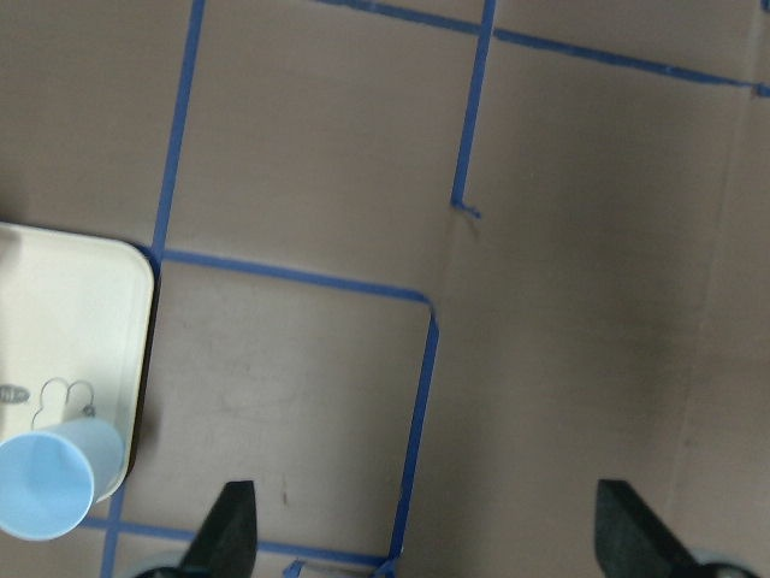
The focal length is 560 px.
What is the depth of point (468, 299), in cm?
48.5
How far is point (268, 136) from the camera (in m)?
0.467
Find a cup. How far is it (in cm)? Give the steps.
Pixel: (57, 469)
Endpoints: (61, 423), (61, 535)
Size in pixels = 535 − 423 = 112 px
Physical size ≈ 8.2 cm
Depth = focal length × physical size / size in pixels = 560 × 8.2 / 112 = 41.0 cm
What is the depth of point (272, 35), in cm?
45.8
